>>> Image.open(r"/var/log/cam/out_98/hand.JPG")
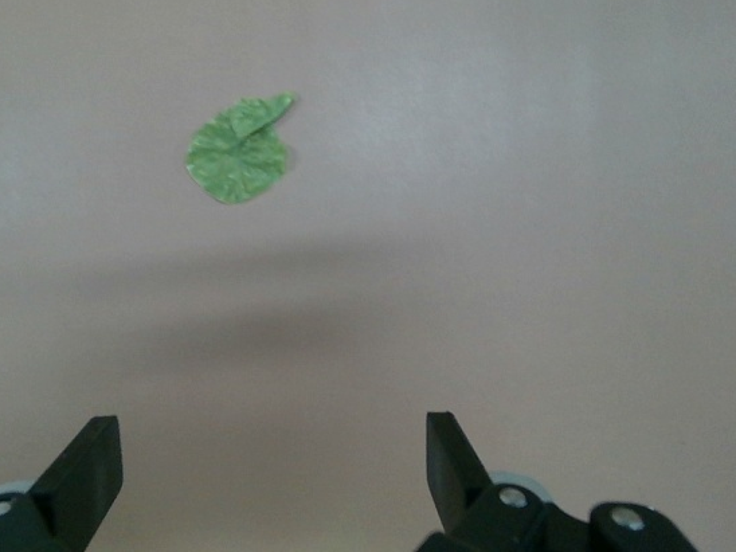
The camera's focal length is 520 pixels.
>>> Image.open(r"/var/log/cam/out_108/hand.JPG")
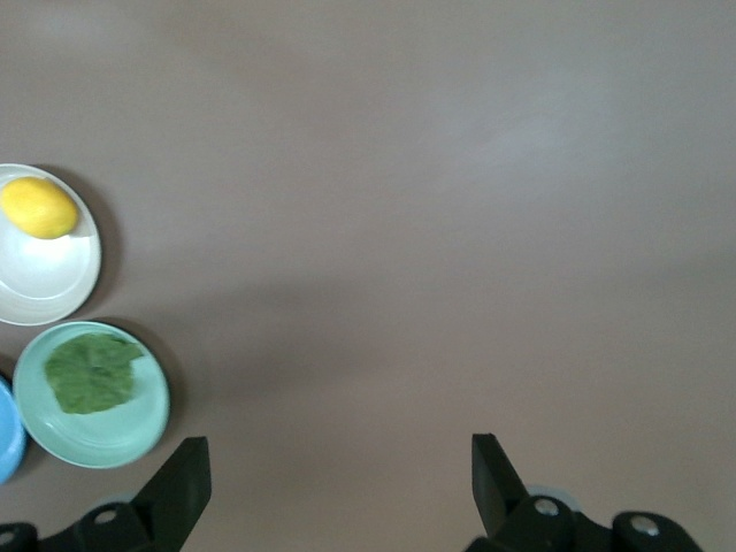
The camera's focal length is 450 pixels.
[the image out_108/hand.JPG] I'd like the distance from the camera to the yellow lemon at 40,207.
0.495 m.
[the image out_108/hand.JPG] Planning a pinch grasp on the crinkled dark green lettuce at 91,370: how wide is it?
0.120 m.
